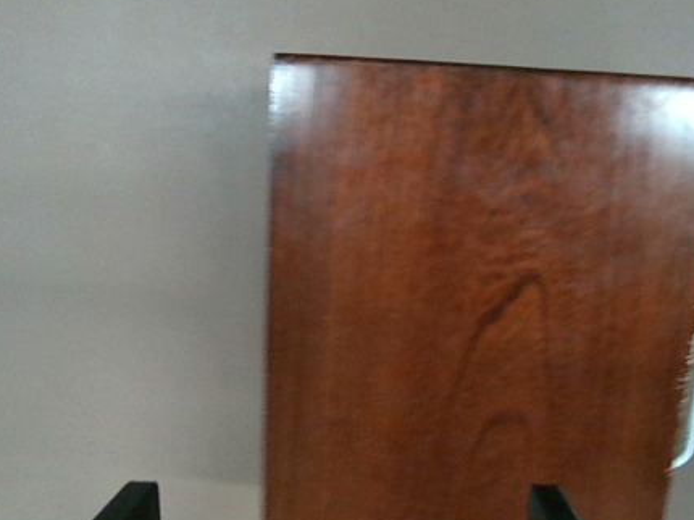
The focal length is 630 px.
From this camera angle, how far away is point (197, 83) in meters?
0.59

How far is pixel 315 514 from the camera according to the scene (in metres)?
0.41

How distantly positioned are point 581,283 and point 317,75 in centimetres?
19.4

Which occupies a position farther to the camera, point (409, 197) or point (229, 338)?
point (229, 338)

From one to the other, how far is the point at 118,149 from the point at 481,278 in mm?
402

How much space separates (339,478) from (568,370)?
16.3 centimetres

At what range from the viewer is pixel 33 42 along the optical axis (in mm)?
604

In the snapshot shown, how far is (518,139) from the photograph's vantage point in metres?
0.35

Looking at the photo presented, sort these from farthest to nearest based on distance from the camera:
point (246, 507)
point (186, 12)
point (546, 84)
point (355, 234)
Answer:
1. point (246, 507)
2. point (186, 12)
3. point (355, 234)
4. point (546, 84)

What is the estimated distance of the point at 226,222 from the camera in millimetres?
609

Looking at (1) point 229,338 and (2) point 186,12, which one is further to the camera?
(1) point 229,338

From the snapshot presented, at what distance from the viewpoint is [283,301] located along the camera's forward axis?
0.39m

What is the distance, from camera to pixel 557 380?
372mm

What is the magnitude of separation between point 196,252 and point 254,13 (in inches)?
8.97

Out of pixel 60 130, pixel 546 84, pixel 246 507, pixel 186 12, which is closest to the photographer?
pixel 546 84

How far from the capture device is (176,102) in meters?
0.59

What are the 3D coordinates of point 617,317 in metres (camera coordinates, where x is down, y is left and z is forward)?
(0.034, -0.160, 0.359)

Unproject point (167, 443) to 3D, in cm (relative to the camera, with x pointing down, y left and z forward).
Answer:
(19.4, 18.9, 66.5)

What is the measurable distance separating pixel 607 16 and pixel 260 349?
1.445 feet

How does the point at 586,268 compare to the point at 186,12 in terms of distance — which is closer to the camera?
the point at 586,268

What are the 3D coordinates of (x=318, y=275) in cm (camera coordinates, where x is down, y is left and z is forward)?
(1.0, 1.7, 38.2)

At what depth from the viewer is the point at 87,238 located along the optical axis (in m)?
0.63

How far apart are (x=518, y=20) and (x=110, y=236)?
1.419 ft
